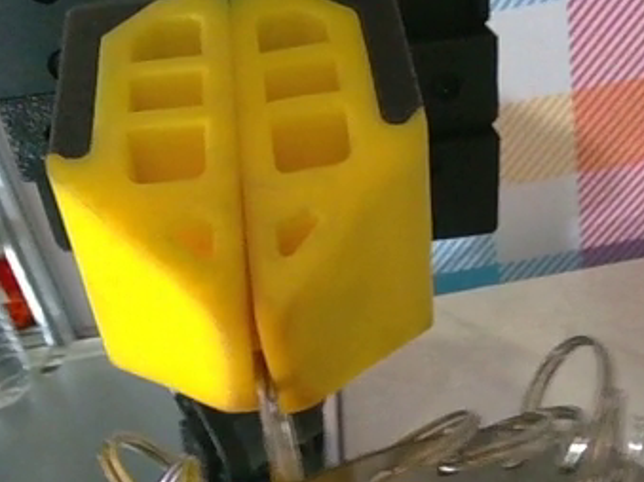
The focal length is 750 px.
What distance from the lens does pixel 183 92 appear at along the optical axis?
0.105 m

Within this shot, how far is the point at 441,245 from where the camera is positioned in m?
0.783

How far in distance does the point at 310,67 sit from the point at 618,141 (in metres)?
0.697

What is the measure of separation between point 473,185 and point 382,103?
63 mm

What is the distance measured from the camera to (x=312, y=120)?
0.098 meters

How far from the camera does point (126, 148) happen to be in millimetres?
96

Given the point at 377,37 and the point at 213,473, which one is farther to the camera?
the point at 213,473

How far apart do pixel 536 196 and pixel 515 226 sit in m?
0.038

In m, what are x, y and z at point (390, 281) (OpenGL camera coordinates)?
(0.009, -0.005, -0.094)

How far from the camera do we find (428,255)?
10.0 centimetres

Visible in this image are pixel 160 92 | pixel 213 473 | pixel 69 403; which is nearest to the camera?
pixel 160 92

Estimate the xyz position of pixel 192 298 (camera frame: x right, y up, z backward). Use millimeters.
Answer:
(-14, -6, -83)

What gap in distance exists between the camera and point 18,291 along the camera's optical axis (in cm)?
89.6

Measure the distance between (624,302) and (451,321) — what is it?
0.155 metres

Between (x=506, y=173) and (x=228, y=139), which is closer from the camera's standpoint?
(x=228, y=139)

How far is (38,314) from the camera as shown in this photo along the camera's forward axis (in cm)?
78.8

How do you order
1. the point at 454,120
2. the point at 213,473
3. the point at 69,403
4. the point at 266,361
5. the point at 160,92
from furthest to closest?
1. the point at 69,403
2. the point at 213,473
3. the point at 454,120
4. the point at 160,92
5. the point at 266,361

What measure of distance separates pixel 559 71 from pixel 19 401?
607 millimetres

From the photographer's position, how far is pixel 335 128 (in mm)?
98

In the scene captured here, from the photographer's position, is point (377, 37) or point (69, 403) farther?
point (69, 403)

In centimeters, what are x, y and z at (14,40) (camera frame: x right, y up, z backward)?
(-5.7, 3.7, -13.7)

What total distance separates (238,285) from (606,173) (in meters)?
0.732

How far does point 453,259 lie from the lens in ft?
2.591
